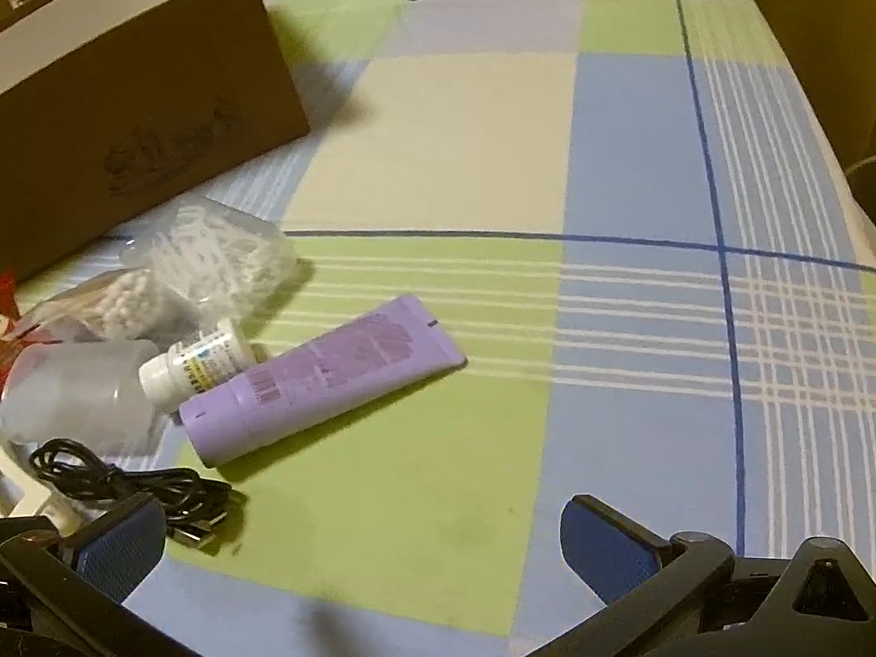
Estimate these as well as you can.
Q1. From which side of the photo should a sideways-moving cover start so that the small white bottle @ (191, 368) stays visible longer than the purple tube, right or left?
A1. right

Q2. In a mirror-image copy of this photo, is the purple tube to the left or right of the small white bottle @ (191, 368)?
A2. left

